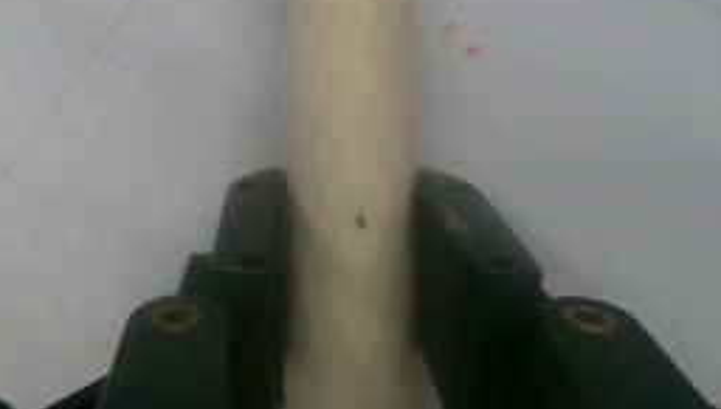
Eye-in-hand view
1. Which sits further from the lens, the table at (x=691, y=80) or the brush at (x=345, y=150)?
the table
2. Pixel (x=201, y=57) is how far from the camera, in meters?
0.124 meters
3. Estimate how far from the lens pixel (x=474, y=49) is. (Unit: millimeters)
131 millimeters
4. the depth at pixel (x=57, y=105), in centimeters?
11.8 centimeters
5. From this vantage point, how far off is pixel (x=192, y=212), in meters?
0.114 meters
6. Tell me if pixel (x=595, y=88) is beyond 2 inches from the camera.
yep
